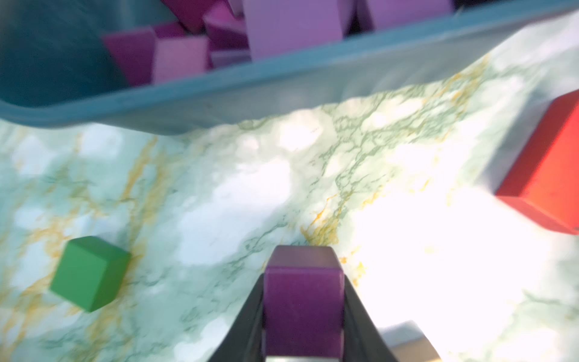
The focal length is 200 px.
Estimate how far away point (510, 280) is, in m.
0.10
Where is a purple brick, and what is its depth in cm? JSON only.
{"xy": [304, 274], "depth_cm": 7.4}
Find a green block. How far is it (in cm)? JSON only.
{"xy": [91, 269], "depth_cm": 11.3}
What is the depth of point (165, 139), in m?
0.13
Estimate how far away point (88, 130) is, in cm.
13.7
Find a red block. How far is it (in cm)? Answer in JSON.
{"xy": [539, 187], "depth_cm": 9.5}
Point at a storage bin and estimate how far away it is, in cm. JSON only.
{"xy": [61, 78], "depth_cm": 9.0}
